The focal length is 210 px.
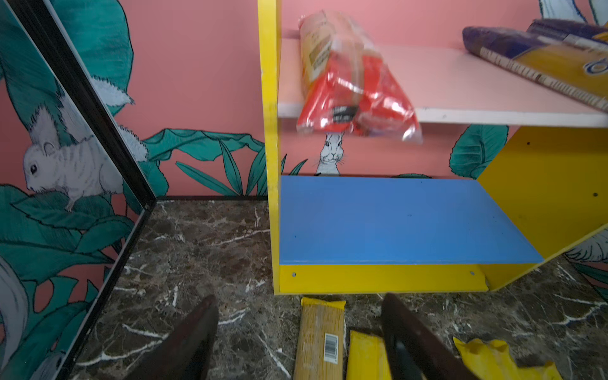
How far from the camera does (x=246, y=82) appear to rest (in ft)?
1.501

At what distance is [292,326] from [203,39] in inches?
21.42

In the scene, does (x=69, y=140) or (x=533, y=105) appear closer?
(x=533, y=105)

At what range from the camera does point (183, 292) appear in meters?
0.448

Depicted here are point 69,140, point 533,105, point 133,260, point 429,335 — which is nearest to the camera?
point 429,335

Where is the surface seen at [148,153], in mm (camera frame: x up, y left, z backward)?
(74, 386, -547)

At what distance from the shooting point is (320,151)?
581 mm

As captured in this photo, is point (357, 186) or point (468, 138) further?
point (468, 138)

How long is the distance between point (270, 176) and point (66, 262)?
18.44 inches

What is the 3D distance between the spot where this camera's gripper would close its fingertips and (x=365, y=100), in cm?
11.4

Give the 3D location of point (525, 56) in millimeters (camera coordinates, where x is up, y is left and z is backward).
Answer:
(138, -262, -246)

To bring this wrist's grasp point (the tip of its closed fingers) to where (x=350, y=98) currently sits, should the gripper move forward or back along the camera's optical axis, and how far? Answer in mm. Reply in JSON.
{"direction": "forward", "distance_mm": 38}

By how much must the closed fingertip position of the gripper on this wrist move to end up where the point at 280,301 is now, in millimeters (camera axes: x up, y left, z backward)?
(-181, 39, -352)

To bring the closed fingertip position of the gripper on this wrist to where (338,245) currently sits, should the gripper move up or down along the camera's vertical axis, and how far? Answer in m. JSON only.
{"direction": "down", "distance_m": 0.053}

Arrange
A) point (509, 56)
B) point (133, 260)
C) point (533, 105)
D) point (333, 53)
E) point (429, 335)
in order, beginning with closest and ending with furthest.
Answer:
point (429, 335) < point (333, 53) < point (533, 105) < point (509, 56) < point (133, 260)

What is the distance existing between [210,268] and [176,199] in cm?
23.9

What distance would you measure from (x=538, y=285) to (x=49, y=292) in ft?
3.341

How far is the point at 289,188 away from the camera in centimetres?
47.1

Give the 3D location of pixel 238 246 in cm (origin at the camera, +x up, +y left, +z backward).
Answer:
(-14.3, 14.8, -52.9)

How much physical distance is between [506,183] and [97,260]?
913mm

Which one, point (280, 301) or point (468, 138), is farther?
point (468, 138)

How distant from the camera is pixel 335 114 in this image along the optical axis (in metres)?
0.138

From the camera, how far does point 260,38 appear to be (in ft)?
0.465

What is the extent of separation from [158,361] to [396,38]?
0.527 meters

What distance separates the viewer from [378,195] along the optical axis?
476 millimetres

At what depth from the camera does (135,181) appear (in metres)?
0.571

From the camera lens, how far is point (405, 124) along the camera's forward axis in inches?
5.26
